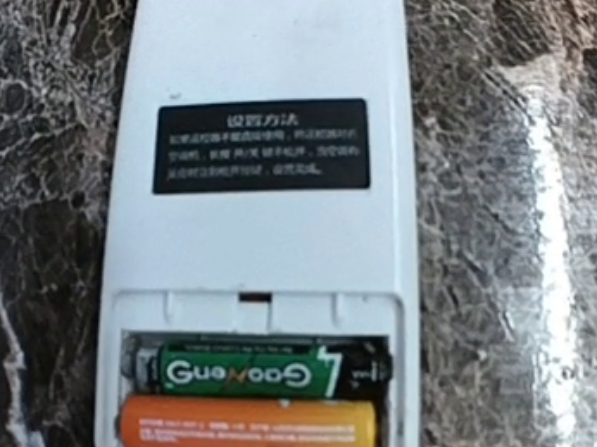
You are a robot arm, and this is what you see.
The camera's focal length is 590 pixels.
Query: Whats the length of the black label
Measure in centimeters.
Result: 3.6 centimetres.
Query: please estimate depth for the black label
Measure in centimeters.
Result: 9.8 centimetres.
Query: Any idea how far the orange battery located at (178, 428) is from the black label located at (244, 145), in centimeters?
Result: 4.8 centimetres.
